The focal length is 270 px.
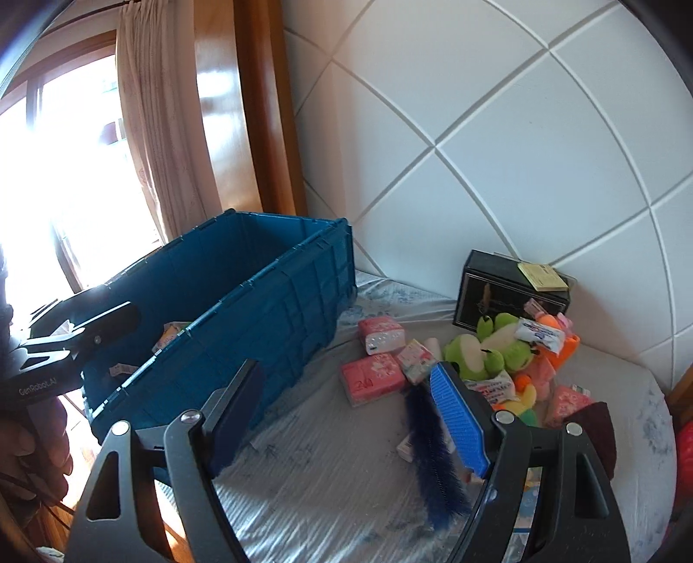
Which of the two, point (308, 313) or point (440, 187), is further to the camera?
point (440, 187)

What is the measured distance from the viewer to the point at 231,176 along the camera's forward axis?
2.891 feet

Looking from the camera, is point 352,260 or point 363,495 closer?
point 363,495

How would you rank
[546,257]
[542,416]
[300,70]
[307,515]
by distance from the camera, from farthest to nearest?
[300,70], [546,257], [542,416], [307,515]

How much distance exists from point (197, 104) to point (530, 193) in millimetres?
1617

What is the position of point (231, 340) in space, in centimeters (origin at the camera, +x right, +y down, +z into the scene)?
(-15.8, 6.6, 34.1)

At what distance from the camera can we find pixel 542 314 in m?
0.473

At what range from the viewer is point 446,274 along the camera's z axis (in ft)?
2.537

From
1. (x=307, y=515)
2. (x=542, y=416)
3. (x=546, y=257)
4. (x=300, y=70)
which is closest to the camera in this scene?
(x=307, y=515)

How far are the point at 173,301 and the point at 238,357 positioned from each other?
0.398 metres

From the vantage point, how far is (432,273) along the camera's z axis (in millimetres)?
802

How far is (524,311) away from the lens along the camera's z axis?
0.525 metres

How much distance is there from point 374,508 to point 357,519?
0.121 ft

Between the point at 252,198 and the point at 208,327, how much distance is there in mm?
704

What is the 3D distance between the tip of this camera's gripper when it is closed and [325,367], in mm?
516

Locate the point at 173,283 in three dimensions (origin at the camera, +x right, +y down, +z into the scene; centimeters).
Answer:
(-45.6, -2.5, 59.8)

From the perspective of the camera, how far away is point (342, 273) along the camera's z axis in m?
0.561

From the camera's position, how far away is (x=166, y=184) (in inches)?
46.42

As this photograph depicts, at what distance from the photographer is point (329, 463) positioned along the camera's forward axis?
42.9 cm

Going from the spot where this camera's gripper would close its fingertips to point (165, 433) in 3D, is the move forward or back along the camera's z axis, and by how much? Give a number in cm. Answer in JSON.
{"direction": "back", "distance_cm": 6.6}

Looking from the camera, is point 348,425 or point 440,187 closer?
point 348,425

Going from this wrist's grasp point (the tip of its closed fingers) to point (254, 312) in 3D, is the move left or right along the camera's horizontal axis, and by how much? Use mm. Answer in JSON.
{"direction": "left", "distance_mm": 134}

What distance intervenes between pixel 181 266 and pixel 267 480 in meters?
0.557

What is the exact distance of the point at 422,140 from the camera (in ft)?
1.946

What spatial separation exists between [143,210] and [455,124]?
6.102 ft

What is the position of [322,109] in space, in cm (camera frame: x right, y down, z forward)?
(-7.6, -58.0, 69.3)

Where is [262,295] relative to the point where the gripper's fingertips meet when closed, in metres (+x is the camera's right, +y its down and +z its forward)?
(-0.125, -0.033, 0.251)
